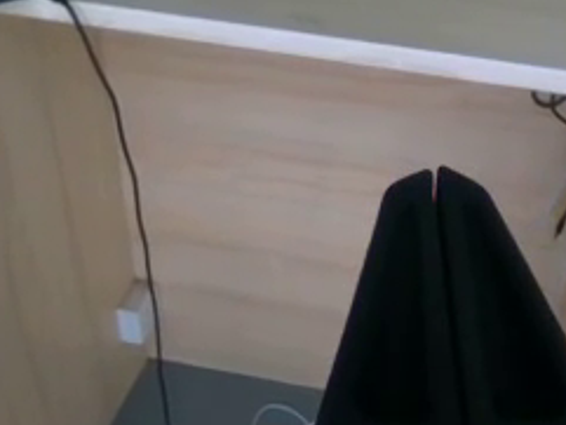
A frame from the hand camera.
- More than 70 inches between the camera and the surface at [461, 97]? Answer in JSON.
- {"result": false}
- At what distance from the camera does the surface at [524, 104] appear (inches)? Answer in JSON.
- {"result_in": 40.6}
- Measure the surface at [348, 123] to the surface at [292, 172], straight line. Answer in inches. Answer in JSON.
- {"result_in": 5.1}
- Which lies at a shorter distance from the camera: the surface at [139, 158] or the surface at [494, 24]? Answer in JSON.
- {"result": "surface at [494, 24]"}
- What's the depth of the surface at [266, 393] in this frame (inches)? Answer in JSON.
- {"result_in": 57.3}
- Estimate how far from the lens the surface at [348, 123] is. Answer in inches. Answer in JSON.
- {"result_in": 44.2}
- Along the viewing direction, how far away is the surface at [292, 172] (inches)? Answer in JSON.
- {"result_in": 47.2}
